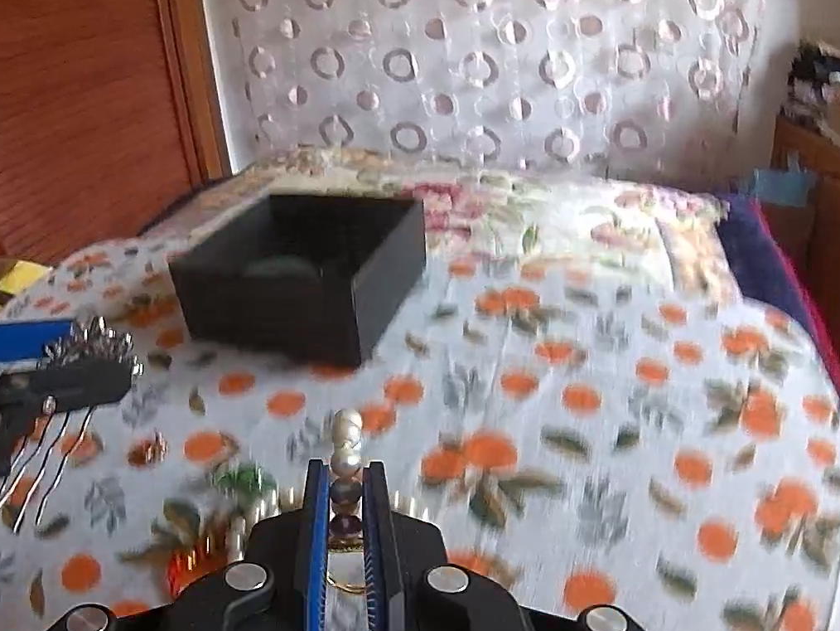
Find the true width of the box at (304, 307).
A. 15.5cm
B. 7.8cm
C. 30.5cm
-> A.
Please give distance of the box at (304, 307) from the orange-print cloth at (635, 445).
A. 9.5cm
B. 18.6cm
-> B.
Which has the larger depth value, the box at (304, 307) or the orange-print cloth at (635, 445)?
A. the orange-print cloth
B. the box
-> B.
